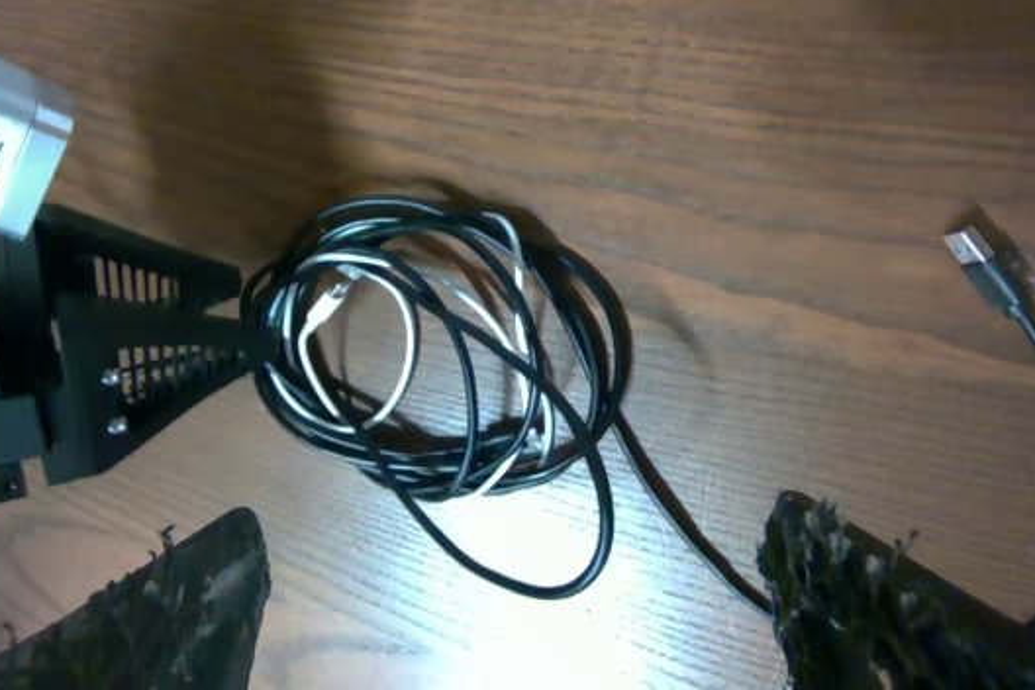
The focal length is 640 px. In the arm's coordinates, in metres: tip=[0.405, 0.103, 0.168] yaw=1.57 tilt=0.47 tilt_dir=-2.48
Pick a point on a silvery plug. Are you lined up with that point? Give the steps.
Silvery plug: pixel (981, 257)
Spot straight below the gripper: (629, 394)
Error right in the picture: about 0.119 m
Error up in the picture: about 0.055 m
Picture right, in the arm's axes = (cos(yaw), sin(yaw)) = (cos(1.57), sin(1.57)) = (0.001, 1.000)
Picture up, in the arm's axes = (-sin(yaw), cos(yaw)) = (-1.000, 0.001)
Move = error right * picture right + error up * picture up = 0.119 * (0.001, 1.000) + 0.055 * (-1.000, 0.001) = (-0.055, 0.119) m
New position = tip + move = (0.405, 0.103) + (-0.055, 0.119) = (0.350, 0.222) m
Length of the move = sqrt((-0.055)^2 + 0.119^2) = 0.131 m
Lined up (within 0.02 m)? 0.131 >= 0.02, so no
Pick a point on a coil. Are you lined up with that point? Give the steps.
Coil: pixel (438, 357)
Spot straight below the gripper: (629, 394)
Error right in the picture: about -0.086 m
Error up in the picture: about 0.012 m
Picture right, in the arm's axes = (cos(yaw), sin(yaw)) = (cos(1.57), sin(1.57)) = (0.001, 1.000)
Picture up, in the arm's axes = (-sin(yaw), cos(yaw)) = (-1.000, 0.001)
Move = error right * picture right + error up * picture up = -0.086 * (0.001, 1.000) + 0.012 * (-1.000, 0.001) = (-0.012, -0.086) m
New position = tip + move = (0.405, 0.103) + (-0.012, -0.086) = (0.393, 0.017) m
Length of the move = sqrt((-0.012)^2 + (-0.086)^2) = 0.087 m
Lined up (within 0.02 m)? 0.087 >= 0.02, so no
